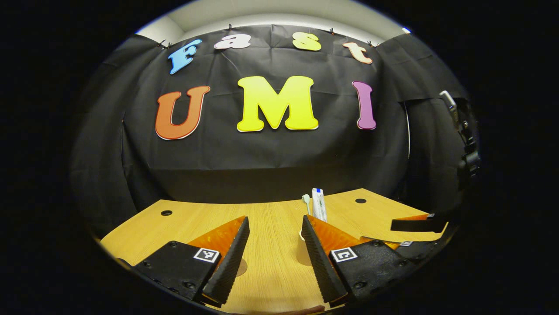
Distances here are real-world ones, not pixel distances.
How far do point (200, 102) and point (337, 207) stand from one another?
74.1cm

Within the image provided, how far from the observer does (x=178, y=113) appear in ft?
1.540

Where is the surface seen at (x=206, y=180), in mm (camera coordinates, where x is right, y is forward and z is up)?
(-287, 508, -85)

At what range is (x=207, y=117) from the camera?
0.498 m

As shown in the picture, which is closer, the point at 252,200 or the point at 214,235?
the point at 214,235

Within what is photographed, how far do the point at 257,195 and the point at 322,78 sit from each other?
71.1 centimetres

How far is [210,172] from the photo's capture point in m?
0.508

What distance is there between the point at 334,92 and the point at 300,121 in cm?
27.2

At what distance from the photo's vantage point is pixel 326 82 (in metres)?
0.566

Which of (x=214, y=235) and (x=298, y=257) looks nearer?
(x=214, y=235)

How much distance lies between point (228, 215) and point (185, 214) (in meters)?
0.175

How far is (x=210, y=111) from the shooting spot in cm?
50.0

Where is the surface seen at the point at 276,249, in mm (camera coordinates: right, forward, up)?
(-3, 272, -235)

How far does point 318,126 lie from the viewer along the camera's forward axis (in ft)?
1.872

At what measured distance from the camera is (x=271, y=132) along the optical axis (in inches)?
21.48

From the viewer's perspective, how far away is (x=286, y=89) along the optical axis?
540mm

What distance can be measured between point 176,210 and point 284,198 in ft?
1.521

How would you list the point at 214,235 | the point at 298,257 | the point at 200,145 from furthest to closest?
the point at 200,145
the point at 298,257
the point at 214,235

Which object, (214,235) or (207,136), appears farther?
(207,136)

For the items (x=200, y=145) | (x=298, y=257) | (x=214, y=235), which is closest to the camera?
(x=214, y=235)

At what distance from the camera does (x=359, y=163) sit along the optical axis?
58.2 cm

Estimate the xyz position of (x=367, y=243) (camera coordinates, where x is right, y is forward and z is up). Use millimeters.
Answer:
(62, 65, -64)

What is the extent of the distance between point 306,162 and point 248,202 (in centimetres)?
30.5
